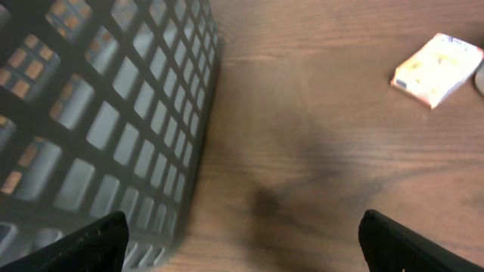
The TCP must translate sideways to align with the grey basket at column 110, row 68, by 0.074 m left.
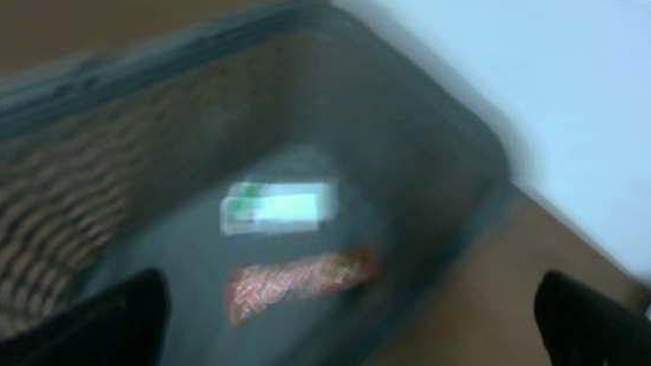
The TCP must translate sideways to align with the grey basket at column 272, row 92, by 0.093 m left.
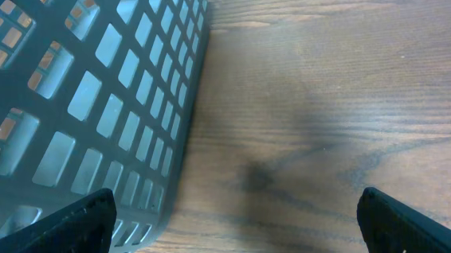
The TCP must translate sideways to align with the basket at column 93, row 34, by 0.075 m left.
